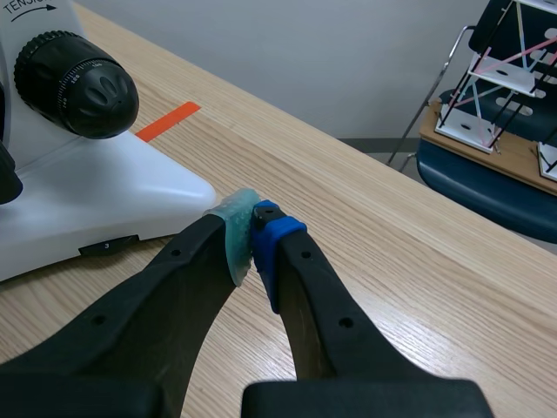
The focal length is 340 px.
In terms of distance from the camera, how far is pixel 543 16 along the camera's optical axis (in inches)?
31.45

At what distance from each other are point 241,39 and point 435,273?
1.007 m

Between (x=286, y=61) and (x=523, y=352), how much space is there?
1.104m

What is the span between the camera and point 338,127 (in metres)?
1.357

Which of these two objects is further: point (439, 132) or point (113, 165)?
point (439, 132)

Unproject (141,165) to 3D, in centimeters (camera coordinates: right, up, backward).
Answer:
(-11.4, 3.3, -27.1)

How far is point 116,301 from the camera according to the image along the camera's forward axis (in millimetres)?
70

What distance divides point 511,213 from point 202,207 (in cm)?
79.2

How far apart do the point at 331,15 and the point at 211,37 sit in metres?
0.385

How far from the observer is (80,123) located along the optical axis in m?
0.195

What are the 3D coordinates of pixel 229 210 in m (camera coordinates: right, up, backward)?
(-0.018, -0.001, -0.114)

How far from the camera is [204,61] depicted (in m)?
1.126

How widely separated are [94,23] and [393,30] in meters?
0.896

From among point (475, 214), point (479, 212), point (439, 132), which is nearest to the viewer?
point (475, 214)

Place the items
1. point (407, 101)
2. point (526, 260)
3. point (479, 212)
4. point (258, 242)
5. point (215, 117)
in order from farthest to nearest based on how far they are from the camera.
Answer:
point (407, 101)
point (479, 212)
point (215, 117)
point (526, 260)
point (258, 242)

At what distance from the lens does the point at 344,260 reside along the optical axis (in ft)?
0.999

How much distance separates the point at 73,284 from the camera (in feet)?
0.856

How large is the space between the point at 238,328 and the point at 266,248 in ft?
0.568

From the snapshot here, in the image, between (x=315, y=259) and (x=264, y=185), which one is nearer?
(x=315, y=259)

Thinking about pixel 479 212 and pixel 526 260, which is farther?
pixel 479 212

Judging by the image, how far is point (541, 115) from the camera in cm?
101.8

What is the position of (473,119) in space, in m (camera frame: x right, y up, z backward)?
(0.539, 0.249, -0.958)

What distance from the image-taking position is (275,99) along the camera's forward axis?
4.218 ft
